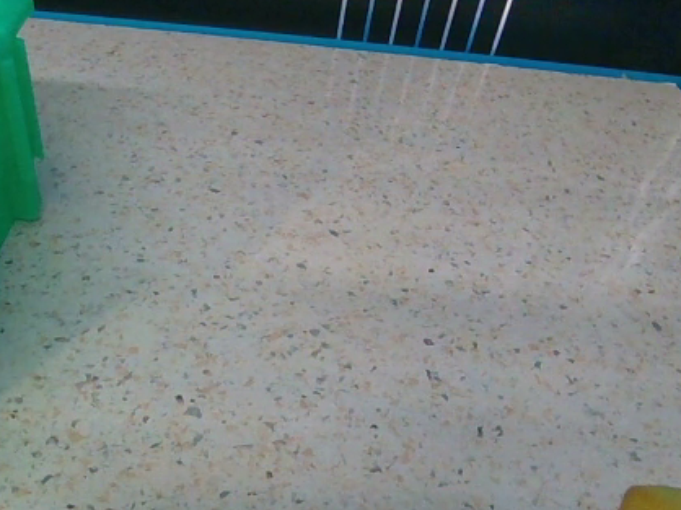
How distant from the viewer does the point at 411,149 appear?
33.9 cm

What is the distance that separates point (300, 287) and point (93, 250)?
83mm

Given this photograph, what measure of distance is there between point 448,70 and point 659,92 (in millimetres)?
142

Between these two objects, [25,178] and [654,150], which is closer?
[25,178]

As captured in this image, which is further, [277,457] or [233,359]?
[233,359]

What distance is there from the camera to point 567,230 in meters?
0.307

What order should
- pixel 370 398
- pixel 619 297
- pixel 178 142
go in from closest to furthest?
1. pixel 370 398
2. pixel 619 297
3. pixel 178 142

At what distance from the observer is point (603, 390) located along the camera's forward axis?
0.236 meters

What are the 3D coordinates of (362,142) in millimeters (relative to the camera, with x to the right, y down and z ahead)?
(11, -58, 335)

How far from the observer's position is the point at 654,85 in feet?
1.454

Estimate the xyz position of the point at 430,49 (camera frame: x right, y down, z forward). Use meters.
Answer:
(0.063, -0.144, 0.462)

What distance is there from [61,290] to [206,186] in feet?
0.282

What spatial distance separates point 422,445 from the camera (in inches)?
8.07

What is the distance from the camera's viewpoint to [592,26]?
1.518 ft

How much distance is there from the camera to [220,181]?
0.291 m

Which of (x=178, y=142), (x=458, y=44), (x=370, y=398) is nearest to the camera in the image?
(x=370, y=398)

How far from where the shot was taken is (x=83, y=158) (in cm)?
28.9

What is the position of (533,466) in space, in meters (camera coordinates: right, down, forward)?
(0.062, 0.068, 0.207)

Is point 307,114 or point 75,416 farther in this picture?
point 307,114

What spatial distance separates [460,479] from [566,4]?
365mm

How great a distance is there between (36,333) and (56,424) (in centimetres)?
3.9

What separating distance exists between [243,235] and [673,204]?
0.728ft

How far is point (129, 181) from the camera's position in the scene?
28.1cm
